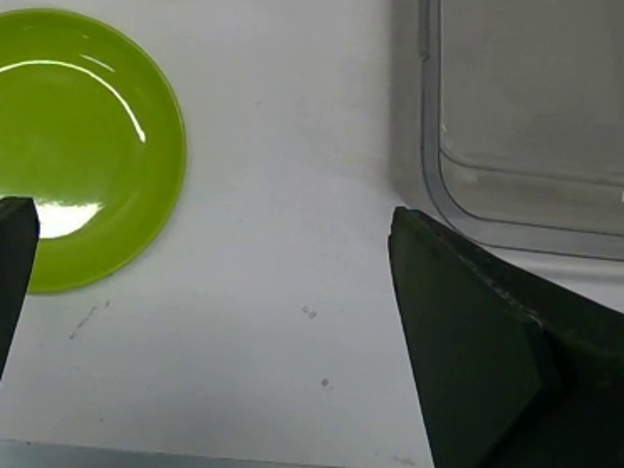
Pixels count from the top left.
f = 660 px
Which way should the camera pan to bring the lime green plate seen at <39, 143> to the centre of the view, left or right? left
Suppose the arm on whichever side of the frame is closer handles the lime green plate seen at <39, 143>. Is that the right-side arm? no
